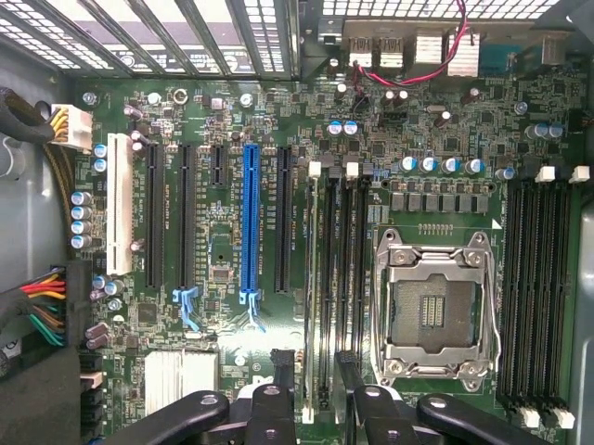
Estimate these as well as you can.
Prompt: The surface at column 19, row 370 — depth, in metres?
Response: The depth is 0.177 metres.

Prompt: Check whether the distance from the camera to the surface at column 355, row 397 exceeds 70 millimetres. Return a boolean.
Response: True

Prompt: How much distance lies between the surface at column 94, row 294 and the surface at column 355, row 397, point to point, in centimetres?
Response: I get 19.0 centimetres.

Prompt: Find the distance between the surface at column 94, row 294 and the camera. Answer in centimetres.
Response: That's 22.5 centimetres.

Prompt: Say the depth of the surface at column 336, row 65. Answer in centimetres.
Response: Maybe 21.6 centimetres.

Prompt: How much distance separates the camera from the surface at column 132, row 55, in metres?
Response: 0.201 metres, roughly.

